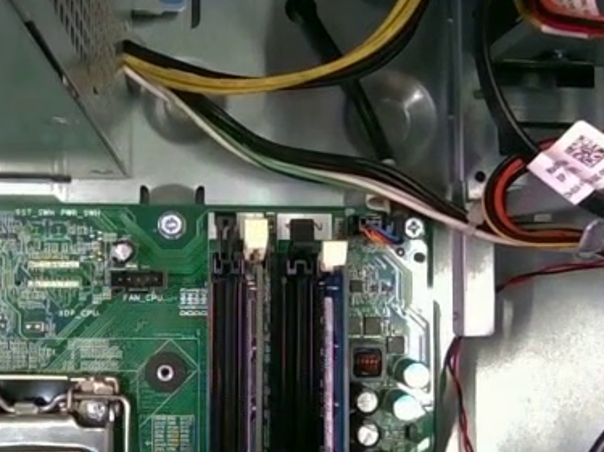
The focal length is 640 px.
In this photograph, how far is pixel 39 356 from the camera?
0.176 metres

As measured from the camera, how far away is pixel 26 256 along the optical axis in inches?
7.01

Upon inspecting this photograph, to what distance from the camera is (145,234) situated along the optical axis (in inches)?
7.27

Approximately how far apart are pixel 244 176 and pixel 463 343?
8.8cm

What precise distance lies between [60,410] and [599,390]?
175 millimetres

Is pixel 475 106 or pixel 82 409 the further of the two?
pixel 475 106

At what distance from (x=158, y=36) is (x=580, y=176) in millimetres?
131

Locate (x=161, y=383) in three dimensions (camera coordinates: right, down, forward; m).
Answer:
(-0.041, 0.046, 0.181)

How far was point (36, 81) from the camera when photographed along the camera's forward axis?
0.307 ft

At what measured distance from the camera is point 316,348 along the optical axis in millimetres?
178

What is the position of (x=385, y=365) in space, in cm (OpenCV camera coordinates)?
(2.4, 4.1, 18.8)

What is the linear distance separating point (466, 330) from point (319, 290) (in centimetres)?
5.5

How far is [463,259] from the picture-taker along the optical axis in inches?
8.14

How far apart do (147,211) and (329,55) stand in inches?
3.00

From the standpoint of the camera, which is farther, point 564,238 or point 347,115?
point 347,115

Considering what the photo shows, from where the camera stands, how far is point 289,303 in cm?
18.1

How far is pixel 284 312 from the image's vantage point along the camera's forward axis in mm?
181

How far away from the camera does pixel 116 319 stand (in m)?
0.181

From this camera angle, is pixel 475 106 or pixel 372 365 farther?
pixel 475 106

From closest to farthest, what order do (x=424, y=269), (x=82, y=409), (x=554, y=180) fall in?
1. (x=554, y=180)
2. (x=82, y=409)
3. (x=424, y=269)

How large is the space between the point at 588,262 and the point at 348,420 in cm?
10.2

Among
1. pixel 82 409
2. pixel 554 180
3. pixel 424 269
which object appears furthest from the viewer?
pixel 424 269

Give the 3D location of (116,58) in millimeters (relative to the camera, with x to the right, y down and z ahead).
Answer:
(-47, -43, 159)
